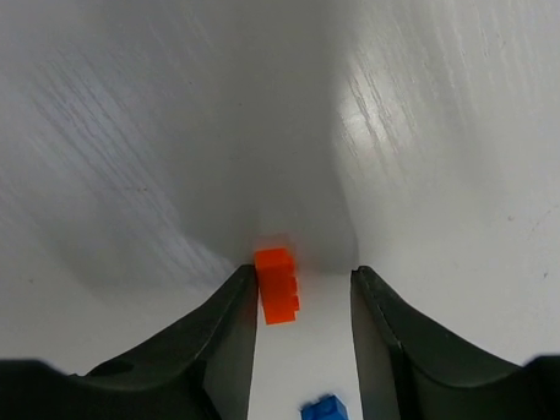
What margin of depth does point [504, 246] have over point [406, 15]? Answer in a sentence.
Answer:
Along the optical axis, point [504, 246] is offset behind point [406, 15] by 3.9 cm.
Which is at a greater distance from the camera, point [289, 322] or point [424, 130]? Answer in a sentence.
Answer:
For point [289, 322] versus point [424, 130], the deeper object is point [289, 322].
What depth would a depth sensor at the camera report for point [105, 327]? Answer in a sentence.
Answer:
The z-distance from the camera to point [105, 327] is 15.7 cm.
Give me the range from the camera to point [472, 401]. Answer in a sentence.
Answer:
Measured from the camera, point [472, 401] is 4.4 cm away.
distance from point [472, 401] to point [105, 327]? Answer in a sentence.
Answer:
In the real scene, point [472, 401] and point [105, 327] are separated by 13.6 cm, point to point.
Give the 3D distance separating point [424, 130] and point [289, 322]. Answer in a sentence.
Answer:
The segment joining point [424, 130] and point [289, 322] has a length of 7.7 cm.
what is distance of point [96, 208] to the camera
Answer in a sentence.
Answer:
The range from the camera to point [96, 208] is 13.5 cm.
